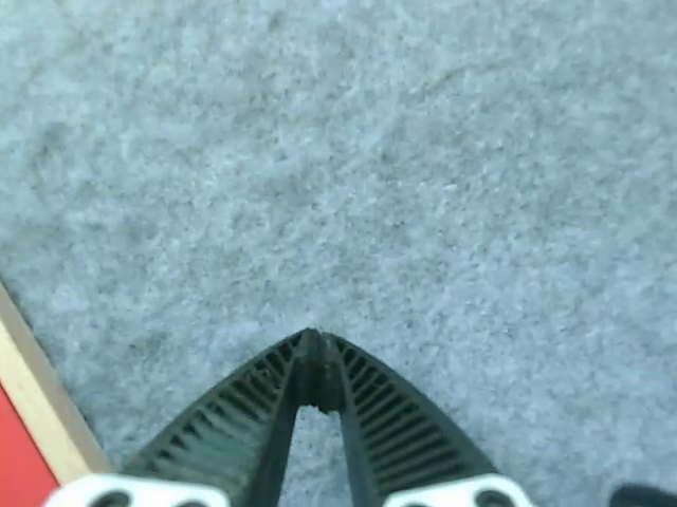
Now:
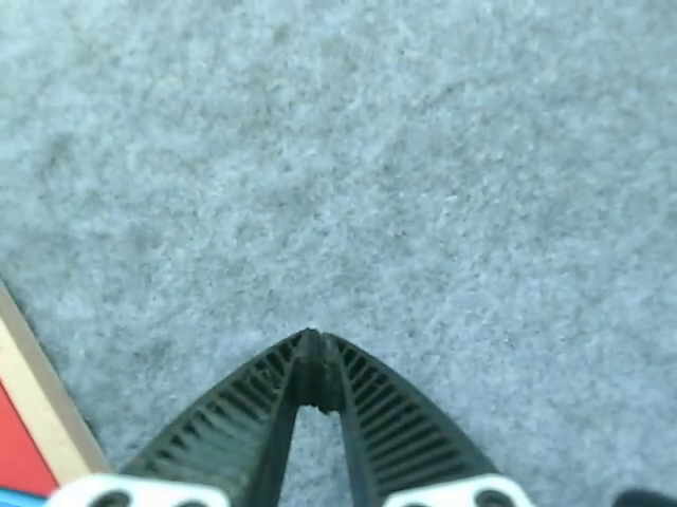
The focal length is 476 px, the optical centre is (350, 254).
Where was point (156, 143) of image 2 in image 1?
[149, 132]
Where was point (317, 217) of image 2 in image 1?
[315, 206]
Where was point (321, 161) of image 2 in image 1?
[317, 149]
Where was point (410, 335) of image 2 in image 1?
[409, 326]
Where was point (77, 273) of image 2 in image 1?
[71, 264]
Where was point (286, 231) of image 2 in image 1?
[282, 221]
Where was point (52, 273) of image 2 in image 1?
[46, 264]
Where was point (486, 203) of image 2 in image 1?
[485, 192]
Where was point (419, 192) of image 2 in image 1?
[418, 181]
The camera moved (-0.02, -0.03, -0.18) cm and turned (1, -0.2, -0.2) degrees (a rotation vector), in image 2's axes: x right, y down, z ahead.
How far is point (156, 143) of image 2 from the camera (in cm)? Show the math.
Match in image 1: (149, 132)
Lens distortion: small
With the camera's turn undone = (149, 132) rotated by (-1, 0.2, 0.2) degrees = (152, 140)
Disparity in x = 152 - 156 = -4 px, too small to triangulate
Estimated depth ≈ 15.0 cm
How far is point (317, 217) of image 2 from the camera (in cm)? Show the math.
Match in image 1: (315, 206)
Lens distortion: small
With the camera's turn undone = (315, 206) rotated by (-1, 0.2, 0.2) degrees = (317, 214)
Disparity in y = 214 - 217 = -3 px, too small to triangulate
Estimated depth ≈ 14.0 cm
